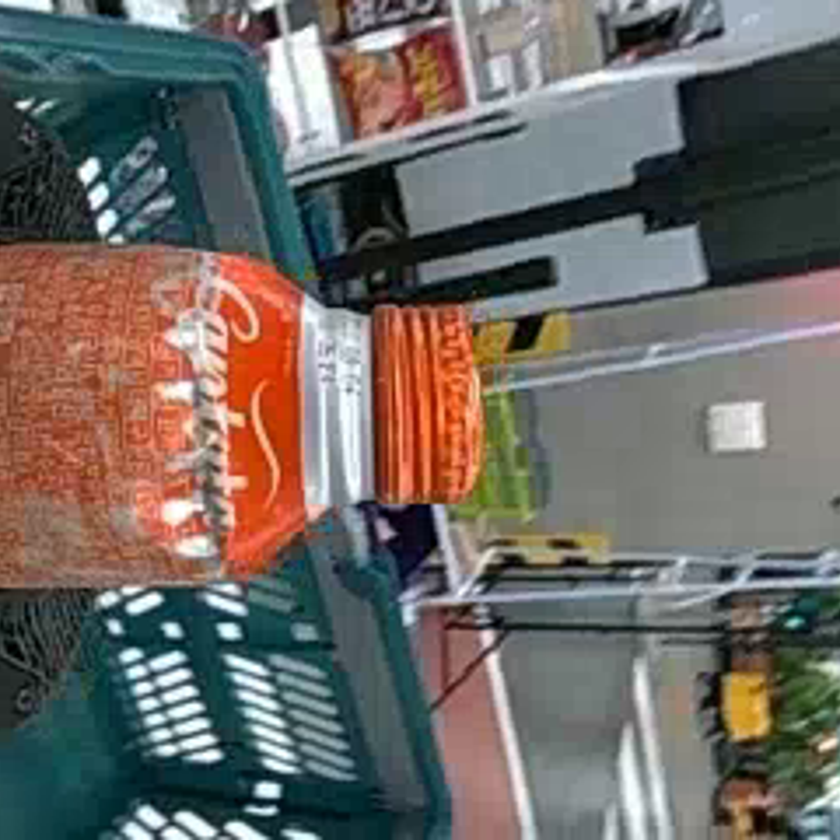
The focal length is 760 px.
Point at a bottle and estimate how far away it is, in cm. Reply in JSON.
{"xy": [50, 414], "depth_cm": 12.4}
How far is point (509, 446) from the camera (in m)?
1.833
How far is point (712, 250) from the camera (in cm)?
120.7
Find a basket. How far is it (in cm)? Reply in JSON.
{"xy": [236, 726], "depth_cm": 48.7}
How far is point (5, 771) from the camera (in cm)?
46.2
